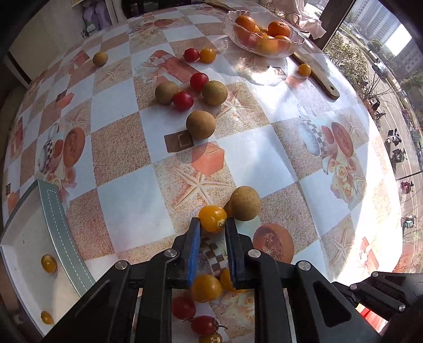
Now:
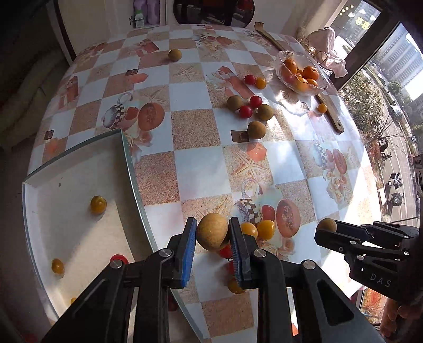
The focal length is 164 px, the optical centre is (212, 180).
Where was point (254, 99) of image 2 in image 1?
[195, 79]
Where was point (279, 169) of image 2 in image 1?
[251, 177]
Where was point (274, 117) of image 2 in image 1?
[232, 97]
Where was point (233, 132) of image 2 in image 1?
[167, 138]
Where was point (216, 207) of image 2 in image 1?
hidden
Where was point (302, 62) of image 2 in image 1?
[264, 20]
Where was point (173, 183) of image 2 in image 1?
[103, 231]
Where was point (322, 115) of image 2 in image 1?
[307, 79]
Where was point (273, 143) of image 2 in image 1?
[235, 136]
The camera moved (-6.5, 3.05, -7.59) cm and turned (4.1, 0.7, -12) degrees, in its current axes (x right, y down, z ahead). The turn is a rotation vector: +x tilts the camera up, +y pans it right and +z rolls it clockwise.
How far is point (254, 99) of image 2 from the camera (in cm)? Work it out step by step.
Match in image 1: (195, 79)
Lens distortion: too large to triangulate
Depth by eye ~ 23.0 cm
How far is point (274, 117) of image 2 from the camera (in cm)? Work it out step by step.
Match in image 1: (232, 97)
Lens distortion: too large to triangulate
Depth by eye ~ 24.6 cm
